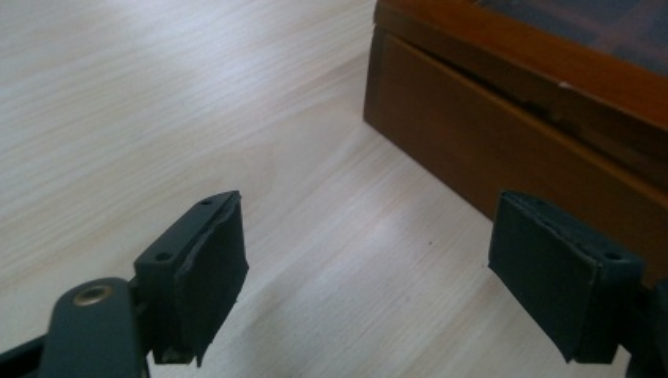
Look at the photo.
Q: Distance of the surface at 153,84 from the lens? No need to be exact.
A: 8 in
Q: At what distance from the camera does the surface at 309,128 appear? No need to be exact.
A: 7 in
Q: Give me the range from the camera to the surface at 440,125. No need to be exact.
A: 6 in
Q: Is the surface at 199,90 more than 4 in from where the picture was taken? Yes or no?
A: yes
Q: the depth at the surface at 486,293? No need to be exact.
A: 5 in
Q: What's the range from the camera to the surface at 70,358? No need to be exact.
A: 2 in
